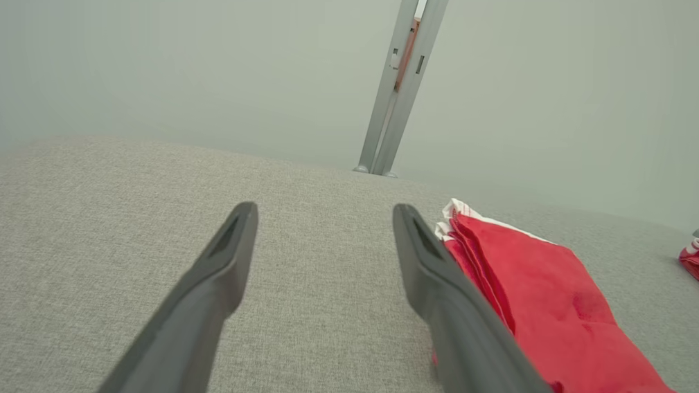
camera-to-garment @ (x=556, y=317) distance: 9.5 inches.
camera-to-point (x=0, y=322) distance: 6.9 inches.
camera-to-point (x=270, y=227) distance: 12.0 inches.
